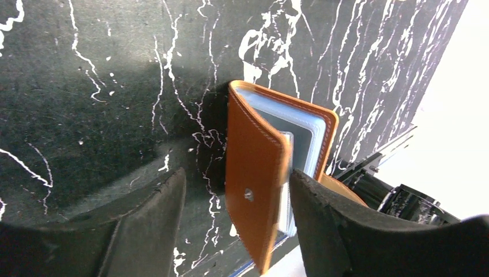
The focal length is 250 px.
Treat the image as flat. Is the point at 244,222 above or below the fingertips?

Below.

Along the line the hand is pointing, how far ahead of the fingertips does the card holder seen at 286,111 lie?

46 millimeters.

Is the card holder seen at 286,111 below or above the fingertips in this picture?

Above.

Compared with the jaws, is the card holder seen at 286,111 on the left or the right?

Right.

